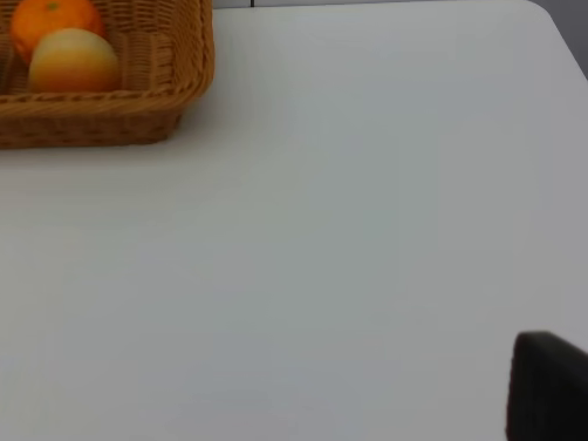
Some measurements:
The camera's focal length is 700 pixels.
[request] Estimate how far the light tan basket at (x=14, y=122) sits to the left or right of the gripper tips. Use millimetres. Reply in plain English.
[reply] The left/right displacement of the light tan basket at (x=14, y=122) relative to the tool tip is 145 mm to the left.
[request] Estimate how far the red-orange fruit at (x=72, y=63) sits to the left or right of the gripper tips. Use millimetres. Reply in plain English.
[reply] The left/right displacement of the red-orange fruit at (x=72, y=63) relative to the tool tip is 103 mm to the left.
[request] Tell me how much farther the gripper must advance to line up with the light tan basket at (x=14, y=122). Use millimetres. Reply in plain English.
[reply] Measured along the approach axis, the fingertips are short of the light tan basket at (x=14, y=122) by 391 mm.
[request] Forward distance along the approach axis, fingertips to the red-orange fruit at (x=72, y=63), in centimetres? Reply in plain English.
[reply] Projected onto the approach axis, the distance from the fingertips to the red-orange fruit at (x=72, y=63) comes to 40.2 cm.
